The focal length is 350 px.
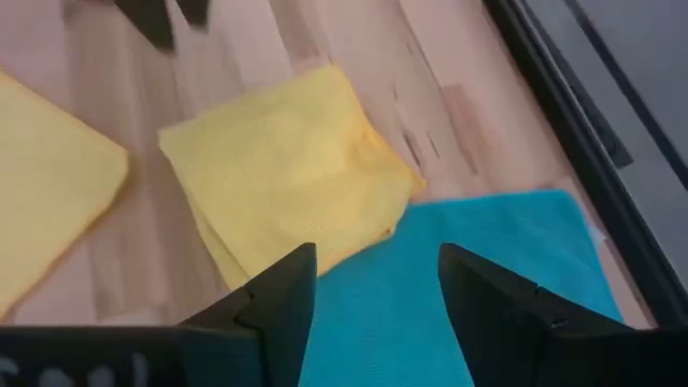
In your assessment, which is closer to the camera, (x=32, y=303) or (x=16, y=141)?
(x=32, y=303)

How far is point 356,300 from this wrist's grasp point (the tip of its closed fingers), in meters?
0.15

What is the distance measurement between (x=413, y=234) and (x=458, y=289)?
0.19 m

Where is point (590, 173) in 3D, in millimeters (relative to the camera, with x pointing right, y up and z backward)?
(221, 20, -313)

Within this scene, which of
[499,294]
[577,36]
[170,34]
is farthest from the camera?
[577,36]

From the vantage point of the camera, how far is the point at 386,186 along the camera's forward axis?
0.28m

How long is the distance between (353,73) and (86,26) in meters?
0.23

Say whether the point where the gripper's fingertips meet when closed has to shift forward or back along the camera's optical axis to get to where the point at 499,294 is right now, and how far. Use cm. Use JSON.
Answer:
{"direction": "back", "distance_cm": 3.8}

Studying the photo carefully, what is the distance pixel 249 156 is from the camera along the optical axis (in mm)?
278

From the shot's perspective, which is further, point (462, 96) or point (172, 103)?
point (462, 96)

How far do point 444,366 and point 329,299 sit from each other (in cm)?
9.4

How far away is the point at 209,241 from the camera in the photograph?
252 mm

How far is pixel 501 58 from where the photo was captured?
355mm

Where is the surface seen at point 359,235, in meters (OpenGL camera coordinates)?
(0.011, -0.030, -0.263)

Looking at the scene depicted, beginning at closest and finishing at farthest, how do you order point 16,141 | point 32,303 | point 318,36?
point 32,303, point 16,141, point 318,36

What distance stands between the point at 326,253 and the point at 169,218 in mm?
117

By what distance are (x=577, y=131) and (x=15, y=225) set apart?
451 mm

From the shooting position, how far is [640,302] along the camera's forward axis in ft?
0.94

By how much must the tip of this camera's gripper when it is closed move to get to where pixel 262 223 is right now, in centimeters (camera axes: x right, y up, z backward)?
(-7.2, -0.2, -15.2)

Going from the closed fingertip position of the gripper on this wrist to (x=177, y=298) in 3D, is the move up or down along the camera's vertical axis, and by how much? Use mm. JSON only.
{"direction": "down", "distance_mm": 51}

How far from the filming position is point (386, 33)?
1.124 ft

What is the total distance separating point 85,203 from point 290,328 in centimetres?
24.1

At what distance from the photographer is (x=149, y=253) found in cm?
24.3

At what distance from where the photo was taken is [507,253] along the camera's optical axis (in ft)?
0.93

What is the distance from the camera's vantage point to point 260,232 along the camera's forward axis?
25.9cm

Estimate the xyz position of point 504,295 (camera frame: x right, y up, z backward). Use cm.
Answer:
(3.2, -2.0, -7.0)

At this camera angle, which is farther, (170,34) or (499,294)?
(170,34)
